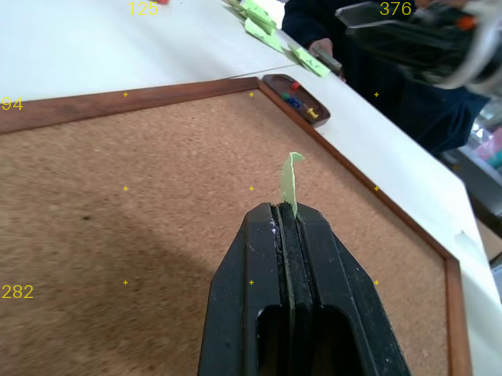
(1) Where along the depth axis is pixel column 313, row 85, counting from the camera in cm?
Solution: 50.8 cm
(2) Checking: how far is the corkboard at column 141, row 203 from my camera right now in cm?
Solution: 15.3 cm
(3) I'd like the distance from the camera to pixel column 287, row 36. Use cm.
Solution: 64.9 cm
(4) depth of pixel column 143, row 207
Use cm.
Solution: 15.3 cm
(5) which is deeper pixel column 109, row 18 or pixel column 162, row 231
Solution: pixel column 109, row 18
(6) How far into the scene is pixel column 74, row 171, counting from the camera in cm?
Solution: 14.5 cm
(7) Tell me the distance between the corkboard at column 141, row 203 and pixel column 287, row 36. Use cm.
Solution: 61.0 cm
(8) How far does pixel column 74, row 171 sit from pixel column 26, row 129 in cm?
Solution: 3.1 cm
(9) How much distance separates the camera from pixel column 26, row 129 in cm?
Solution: 14.7 cm
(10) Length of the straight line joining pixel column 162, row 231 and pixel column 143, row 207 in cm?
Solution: 1.6 cm
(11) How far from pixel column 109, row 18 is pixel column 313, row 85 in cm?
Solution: 32.4 cm
